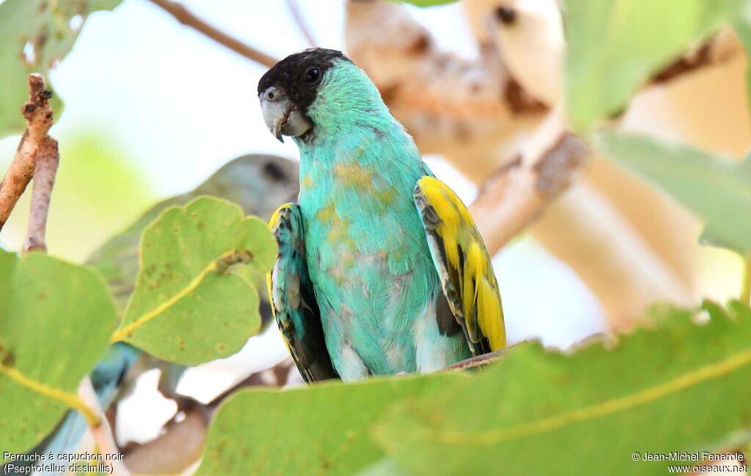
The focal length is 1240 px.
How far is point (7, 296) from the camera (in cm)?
29.9
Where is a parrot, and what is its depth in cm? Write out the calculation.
Location: (370, 236)
Opposite edges: (301, 53), (419, 372)
Span in the image = √((419 - 301)² + (372 - 53)²) = 340 px
True span ≈ 13.5 cm
Depth = focal length · true span / span in the image = 1240 · 13.5 / 340 = 49.2 cm
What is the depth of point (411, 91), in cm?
68.7
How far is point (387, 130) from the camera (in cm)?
51.2
